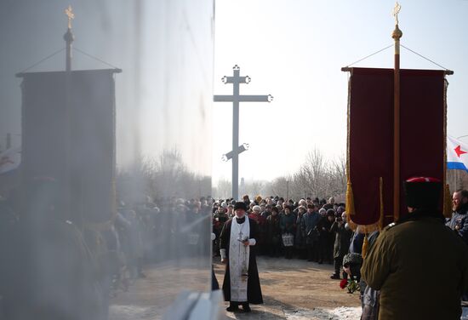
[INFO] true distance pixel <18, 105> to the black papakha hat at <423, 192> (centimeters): 254
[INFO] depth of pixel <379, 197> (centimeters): 527
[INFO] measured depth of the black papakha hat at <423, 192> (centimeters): 410
